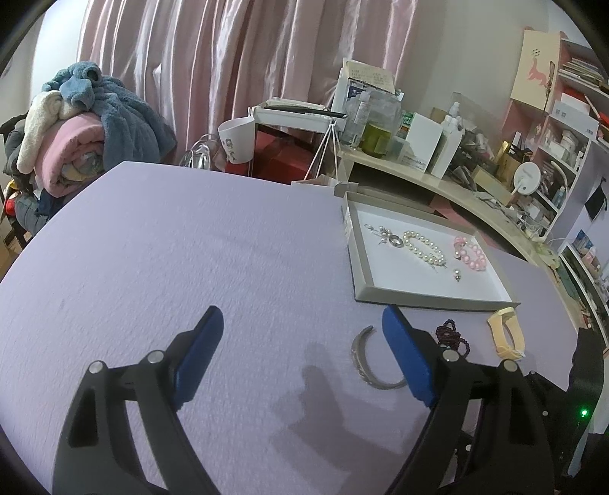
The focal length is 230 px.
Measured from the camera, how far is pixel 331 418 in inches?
5.59

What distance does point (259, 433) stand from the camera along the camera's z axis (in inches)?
4.91

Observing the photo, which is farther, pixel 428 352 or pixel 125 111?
pixel 125 111

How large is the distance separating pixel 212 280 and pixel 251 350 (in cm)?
8.1

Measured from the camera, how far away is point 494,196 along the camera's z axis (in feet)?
2.489

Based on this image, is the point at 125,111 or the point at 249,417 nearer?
the point at 249,417

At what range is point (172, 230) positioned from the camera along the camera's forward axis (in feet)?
0.827

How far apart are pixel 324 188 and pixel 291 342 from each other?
467 mm

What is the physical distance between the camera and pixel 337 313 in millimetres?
218

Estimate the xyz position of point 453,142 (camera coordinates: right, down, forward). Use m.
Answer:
(0.523, -0.370, 0.628)

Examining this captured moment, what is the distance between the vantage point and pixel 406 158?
0.700m

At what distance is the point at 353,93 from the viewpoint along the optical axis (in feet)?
2.051

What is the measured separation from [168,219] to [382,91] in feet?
2.529

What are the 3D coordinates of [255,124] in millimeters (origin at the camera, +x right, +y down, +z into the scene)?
(-123, -324, 539)

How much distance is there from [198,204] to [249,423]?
0.274m

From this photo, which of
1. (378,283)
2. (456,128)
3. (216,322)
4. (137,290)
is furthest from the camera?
(456,128)

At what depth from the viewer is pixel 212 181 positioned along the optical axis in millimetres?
352
